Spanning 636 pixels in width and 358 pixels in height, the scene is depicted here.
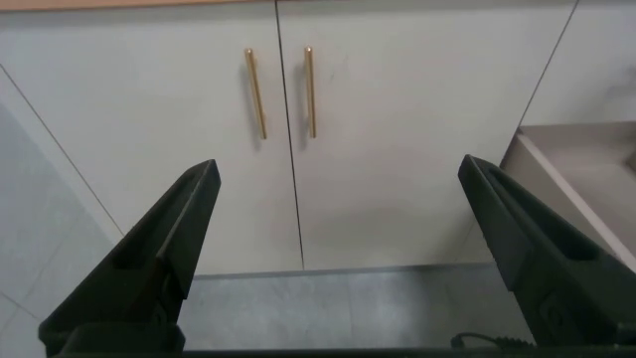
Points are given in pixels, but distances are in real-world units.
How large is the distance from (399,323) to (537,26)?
72.4 cm

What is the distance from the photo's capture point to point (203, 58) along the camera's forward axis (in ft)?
1.499

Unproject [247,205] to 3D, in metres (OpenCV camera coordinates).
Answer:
(-0.144, 0.049, 0.670)

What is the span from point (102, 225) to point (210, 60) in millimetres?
498

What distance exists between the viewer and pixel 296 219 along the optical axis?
2.317ft

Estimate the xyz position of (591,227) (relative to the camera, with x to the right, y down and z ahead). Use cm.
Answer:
(41.4, 6.9, 48.0)

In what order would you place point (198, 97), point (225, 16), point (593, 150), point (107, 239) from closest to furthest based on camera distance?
point (225, 16) < point (198, 97) < point (593, 150) < point (107, 239)

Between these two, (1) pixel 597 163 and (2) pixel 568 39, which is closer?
(2) pixel 568 39

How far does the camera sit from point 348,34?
44.1 centimetres

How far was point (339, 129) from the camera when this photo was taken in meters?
0.550

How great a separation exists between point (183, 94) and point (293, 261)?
48.8 centimetres

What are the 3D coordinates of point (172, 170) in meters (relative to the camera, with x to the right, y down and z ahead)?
(-0.271, -0.021, 0.601)

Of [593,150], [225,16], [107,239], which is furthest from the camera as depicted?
[107,239]

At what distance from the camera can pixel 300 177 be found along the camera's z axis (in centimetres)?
62.3

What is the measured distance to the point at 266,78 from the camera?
1.579 feet

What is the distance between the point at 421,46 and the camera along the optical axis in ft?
1.498

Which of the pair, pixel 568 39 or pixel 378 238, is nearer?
pixel 568 39

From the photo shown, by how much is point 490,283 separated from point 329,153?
2.236 ft

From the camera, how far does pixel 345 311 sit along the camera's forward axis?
874 mm

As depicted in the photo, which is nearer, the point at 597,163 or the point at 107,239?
the point at 597,163

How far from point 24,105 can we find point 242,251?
0.489m

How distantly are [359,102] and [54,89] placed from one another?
469 millimetres

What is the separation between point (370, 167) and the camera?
613 millimetres
